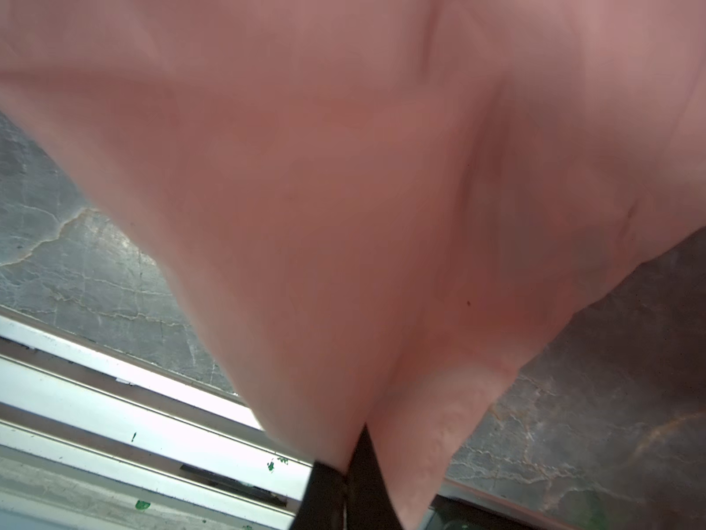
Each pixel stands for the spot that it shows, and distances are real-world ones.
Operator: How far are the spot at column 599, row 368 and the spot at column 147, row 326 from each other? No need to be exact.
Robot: roughly 0.24m
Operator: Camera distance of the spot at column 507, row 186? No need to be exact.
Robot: roughly 0.15m
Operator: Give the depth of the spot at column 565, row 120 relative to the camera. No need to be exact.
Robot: roughly 0.14m
